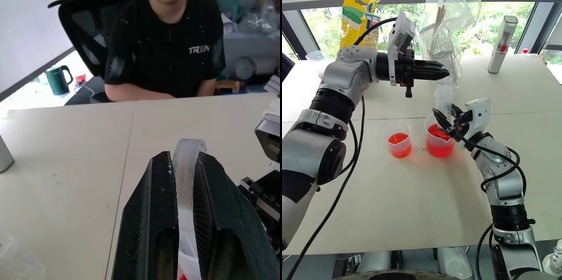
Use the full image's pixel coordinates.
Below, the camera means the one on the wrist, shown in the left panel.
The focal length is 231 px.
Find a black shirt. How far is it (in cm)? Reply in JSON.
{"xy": [166, 46], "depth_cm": 80.0}
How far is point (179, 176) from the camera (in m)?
0.092
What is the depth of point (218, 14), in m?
0.813
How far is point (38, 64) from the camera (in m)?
1.118
